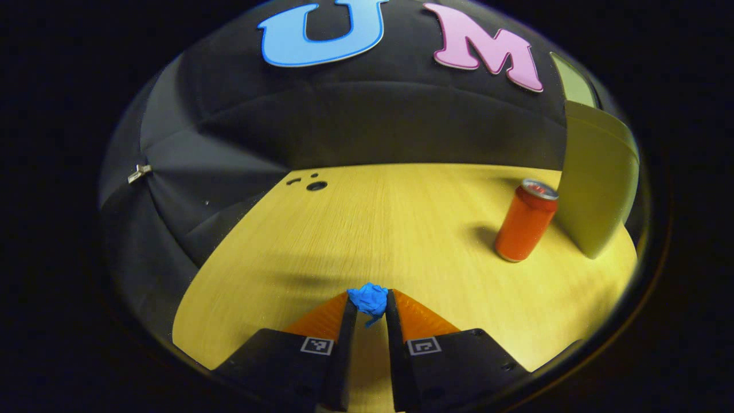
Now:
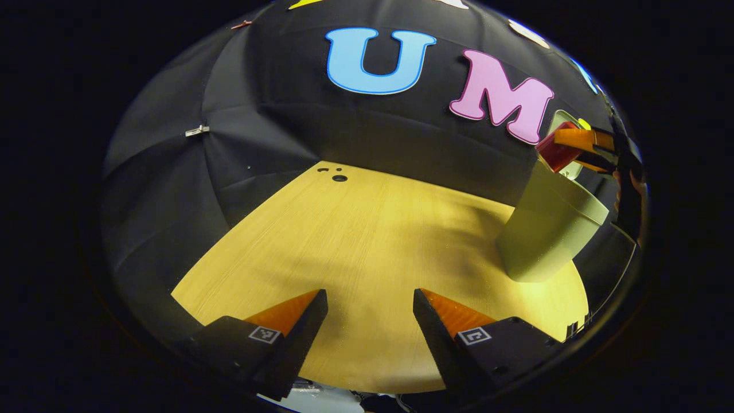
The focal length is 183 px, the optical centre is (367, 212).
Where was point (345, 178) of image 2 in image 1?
[324, 183]
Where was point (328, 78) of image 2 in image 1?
[267, 62]
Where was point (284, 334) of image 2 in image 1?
on the gripper
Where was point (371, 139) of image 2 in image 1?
[345, 122]
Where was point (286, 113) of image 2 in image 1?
[229, 122]
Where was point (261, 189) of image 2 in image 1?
[230, 224]
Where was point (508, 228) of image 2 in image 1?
[562, 195]
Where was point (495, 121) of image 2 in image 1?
[493, 69]
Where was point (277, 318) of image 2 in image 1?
on the gripper
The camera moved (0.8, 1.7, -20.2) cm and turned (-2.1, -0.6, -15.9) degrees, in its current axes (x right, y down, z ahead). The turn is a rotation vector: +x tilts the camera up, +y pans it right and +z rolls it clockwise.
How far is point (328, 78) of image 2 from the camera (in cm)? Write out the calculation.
Match in image 1: (267, 62)
Lens distortion: too large to triangulate
Estimated depth ≈ 43.8 cm
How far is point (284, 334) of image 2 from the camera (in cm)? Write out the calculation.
Match in image 1: it moves with the camera, so can't triangulate
Estimated depth ≈ 7.4 cm
